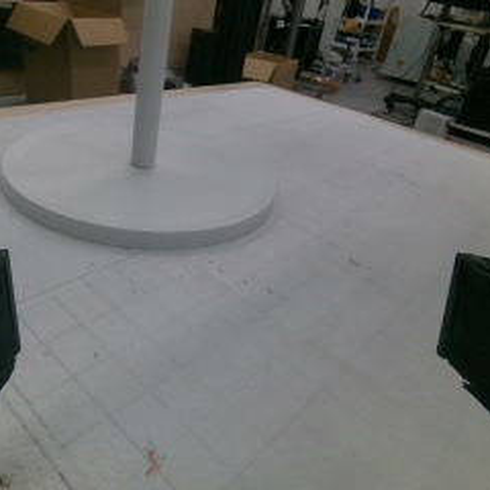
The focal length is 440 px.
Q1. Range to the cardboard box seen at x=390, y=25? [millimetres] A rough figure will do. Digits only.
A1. 3543

